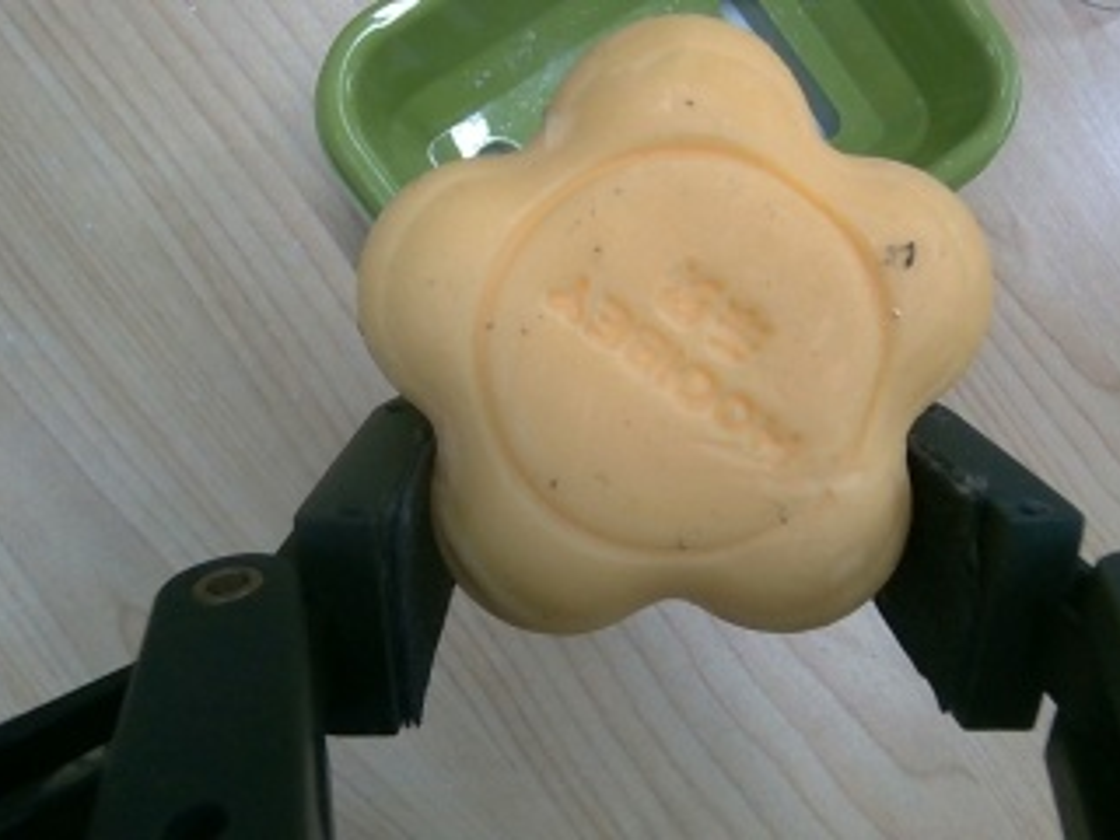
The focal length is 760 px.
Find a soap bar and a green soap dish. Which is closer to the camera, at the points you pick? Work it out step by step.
Soap bar: at (677, 292), depth: about 6.7 cm
Green soap dish: at (446, 68), depth: about 15.4 cm
Comparison: 6.7 < 15.4
Answer: soap bar
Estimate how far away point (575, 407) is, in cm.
6.9
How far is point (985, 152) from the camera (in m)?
0.15
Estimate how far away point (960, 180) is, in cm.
14.7
